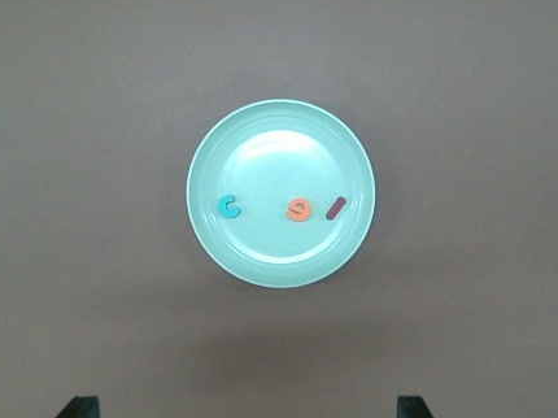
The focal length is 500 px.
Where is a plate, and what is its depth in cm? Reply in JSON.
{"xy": [273, 172], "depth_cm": 54.3}
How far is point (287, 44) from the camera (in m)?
0.54
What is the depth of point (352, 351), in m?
0.57
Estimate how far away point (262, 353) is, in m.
0.57
